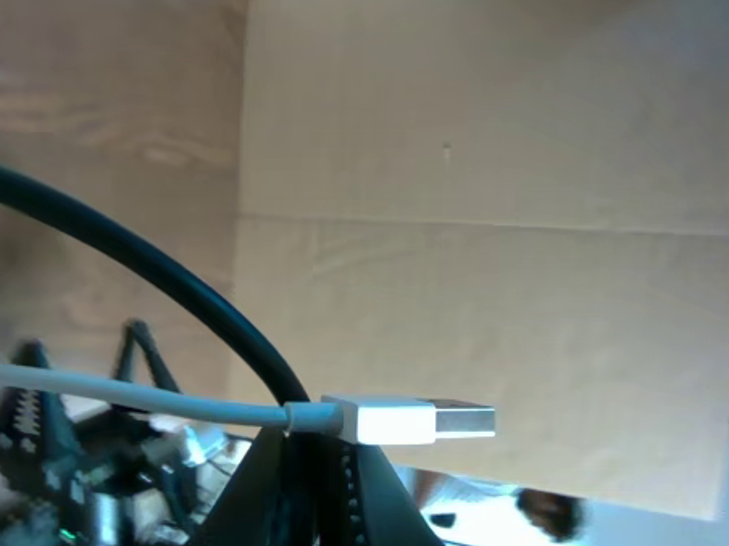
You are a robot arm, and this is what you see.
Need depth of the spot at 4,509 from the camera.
~0.492 meters
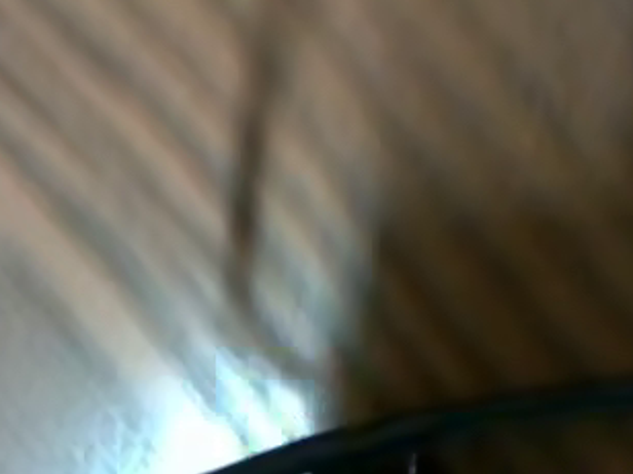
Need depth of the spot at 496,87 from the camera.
~0.090 meters
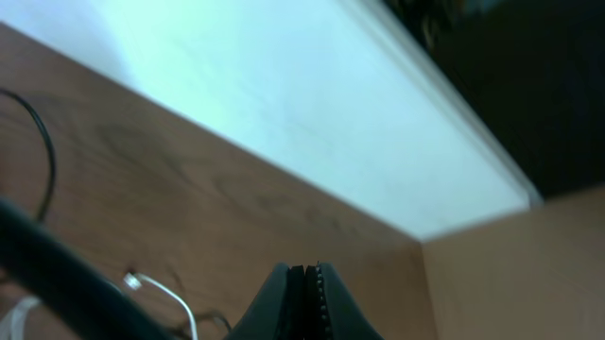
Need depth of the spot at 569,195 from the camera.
~0.812 meters
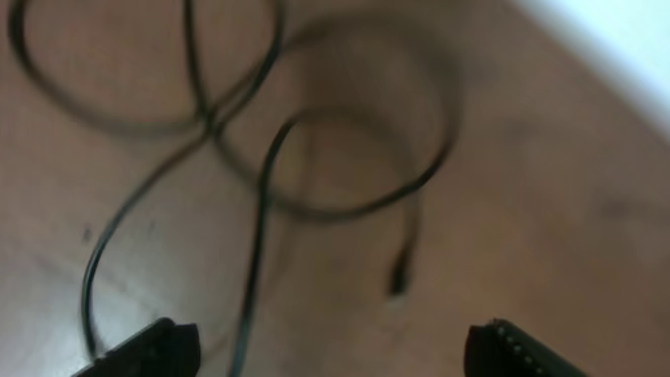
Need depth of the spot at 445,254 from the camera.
~0.318 meters
